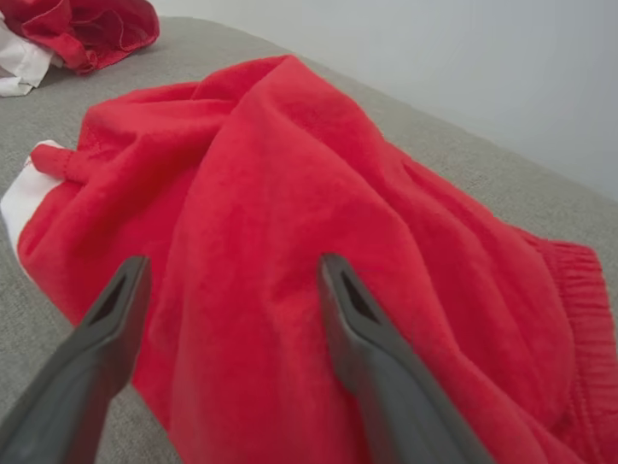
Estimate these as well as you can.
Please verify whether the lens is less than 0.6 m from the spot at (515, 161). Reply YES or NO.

YES

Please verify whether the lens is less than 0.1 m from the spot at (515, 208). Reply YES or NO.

NO

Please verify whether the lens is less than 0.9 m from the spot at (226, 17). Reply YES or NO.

YES

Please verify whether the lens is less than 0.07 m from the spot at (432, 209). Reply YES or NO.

NO

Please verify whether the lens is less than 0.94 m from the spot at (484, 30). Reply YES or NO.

YES

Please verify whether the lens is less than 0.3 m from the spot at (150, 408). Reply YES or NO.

YES

